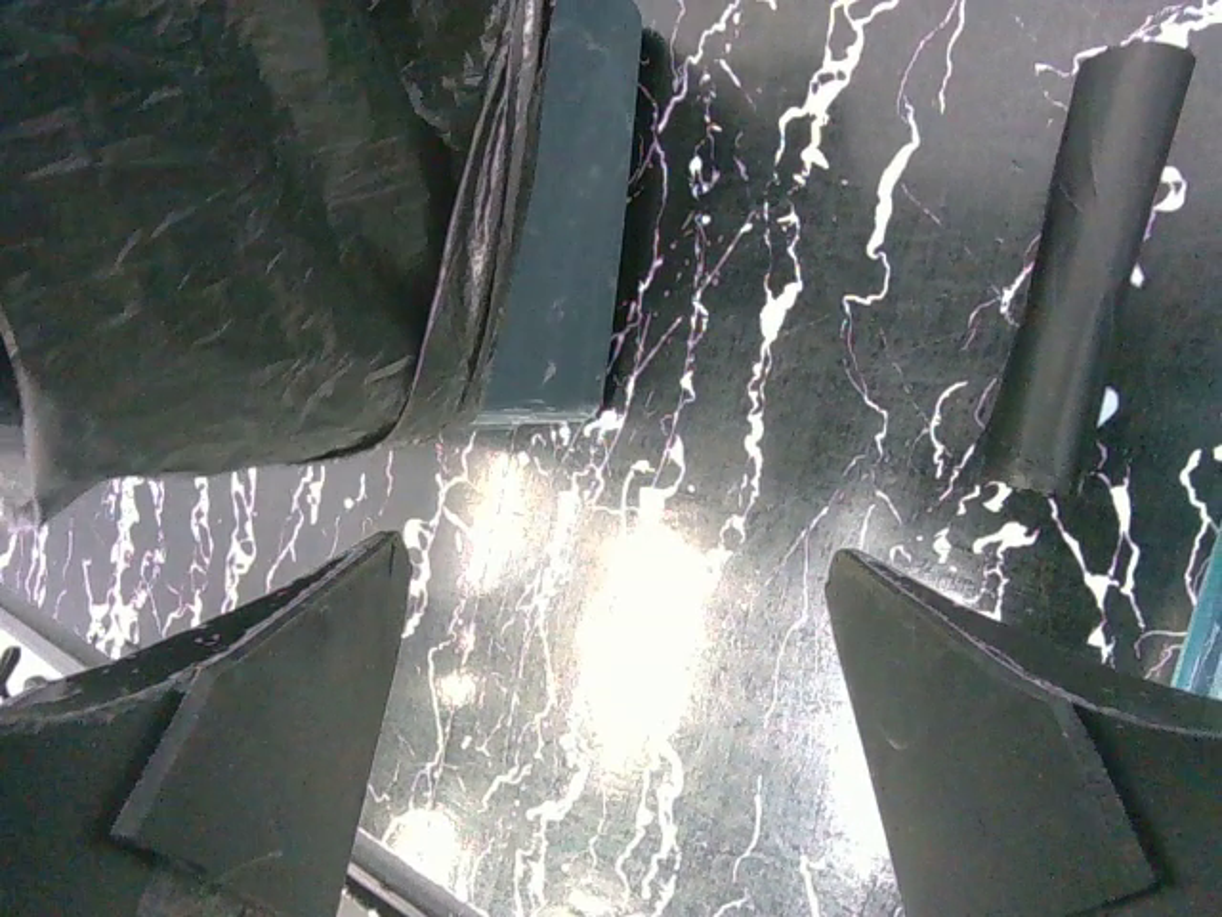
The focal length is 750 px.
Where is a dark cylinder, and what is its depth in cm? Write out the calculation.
Position in the image: (1131, 86)
Opposite edges: (1023, 487), (1142, 43)
Apparent size = √((1142 − 1023)² + (487 − 43)²) = 460 px
Physical size ≈ 15.6 cm
Depth = focal length × physical size / apparent size = 750 × 15.6 / 460 = 25.4 cm
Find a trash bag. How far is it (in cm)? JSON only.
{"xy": [167, 170], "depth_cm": 16.7}
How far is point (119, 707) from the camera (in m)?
0.069
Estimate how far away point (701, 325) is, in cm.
35.8
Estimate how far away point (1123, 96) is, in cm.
25.7
